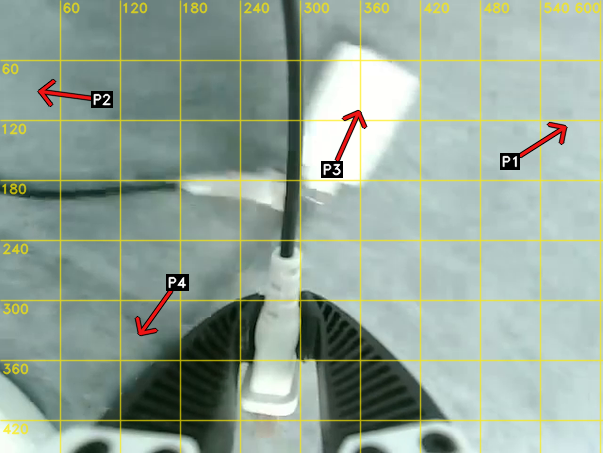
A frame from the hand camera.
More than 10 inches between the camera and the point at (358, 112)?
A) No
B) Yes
A)

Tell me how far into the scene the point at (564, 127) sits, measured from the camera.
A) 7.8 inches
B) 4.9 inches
A)

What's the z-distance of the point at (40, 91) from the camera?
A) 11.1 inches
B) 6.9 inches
B)

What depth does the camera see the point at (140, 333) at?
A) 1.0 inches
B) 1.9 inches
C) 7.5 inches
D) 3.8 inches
C)

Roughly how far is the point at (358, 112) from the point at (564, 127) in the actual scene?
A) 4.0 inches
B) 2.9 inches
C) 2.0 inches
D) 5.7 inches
A)

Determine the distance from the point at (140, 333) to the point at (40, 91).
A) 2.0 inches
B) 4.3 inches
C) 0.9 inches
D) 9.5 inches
B)

